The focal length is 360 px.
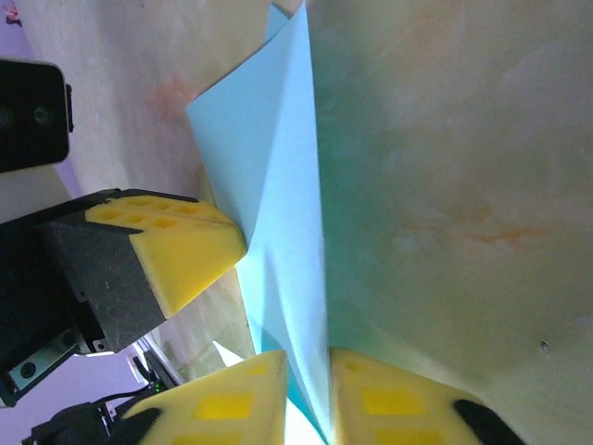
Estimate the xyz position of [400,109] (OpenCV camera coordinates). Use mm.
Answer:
(22, -24, 77)

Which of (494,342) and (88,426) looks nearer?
(494,342)

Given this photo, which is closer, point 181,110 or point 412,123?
point 412,123

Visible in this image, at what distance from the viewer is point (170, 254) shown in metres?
0.131

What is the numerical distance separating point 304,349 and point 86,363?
0.717 m

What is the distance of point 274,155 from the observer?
0.373ft

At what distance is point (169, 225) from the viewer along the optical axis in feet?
0.465

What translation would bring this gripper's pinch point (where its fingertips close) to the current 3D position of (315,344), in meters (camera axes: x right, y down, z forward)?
(0.004, 0.003, 0.025)

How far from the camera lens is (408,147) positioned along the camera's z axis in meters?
0.078

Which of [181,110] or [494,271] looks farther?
[181,110]

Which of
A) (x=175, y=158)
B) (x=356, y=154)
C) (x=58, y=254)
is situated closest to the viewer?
(x=356, y=154)

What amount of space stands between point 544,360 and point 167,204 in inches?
5.79

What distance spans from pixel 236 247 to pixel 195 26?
0.085m

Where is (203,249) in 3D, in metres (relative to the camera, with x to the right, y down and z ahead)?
(-0.037, 0.010, 0.138)

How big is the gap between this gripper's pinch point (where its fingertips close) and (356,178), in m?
0.050

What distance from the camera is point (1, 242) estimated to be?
0.130m

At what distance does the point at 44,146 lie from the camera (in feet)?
0.512

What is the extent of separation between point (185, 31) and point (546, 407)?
0.528 ft

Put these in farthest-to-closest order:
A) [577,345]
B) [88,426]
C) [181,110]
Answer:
[88,426] > [181,110] > [577,345]

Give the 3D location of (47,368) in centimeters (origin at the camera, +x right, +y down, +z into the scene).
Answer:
(-10.5, 6.0, 14.8)

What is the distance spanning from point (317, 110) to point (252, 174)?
1.59 inches

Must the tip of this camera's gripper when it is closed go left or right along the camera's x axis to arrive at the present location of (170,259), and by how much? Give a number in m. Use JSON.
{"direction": "left", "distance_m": 0.049}

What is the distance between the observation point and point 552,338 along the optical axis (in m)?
0.067

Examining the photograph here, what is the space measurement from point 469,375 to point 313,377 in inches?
2.17

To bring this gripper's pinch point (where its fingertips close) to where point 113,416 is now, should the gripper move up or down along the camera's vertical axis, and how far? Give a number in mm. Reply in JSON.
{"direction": "down", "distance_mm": 189}

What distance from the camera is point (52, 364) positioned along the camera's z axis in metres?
0.150

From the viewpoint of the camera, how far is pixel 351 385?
7.0 centimetres
